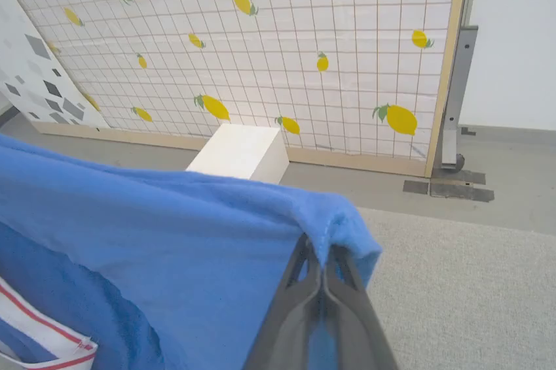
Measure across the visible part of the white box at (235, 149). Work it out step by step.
True span ≈ 27.4 cm
Edges: (204, 145), (287, 157)
Span in pixels = sqrt((287 - 204)^2 + (157 - 145)^2) = 84 px
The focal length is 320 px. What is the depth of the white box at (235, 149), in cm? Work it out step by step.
Depth = focal length * true span / span in pixels = 320 * 27.4 / 84 = 104.4 cm
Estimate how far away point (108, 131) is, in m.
1.377
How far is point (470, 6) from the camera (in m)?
0.734
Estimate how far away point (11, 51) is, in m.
1.156
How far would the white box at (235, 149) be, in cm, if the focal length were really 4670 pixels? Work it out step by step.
Depth = focal length * true span / span in pixels = 4670 * 27.4 / 84 = 1523.3 cm
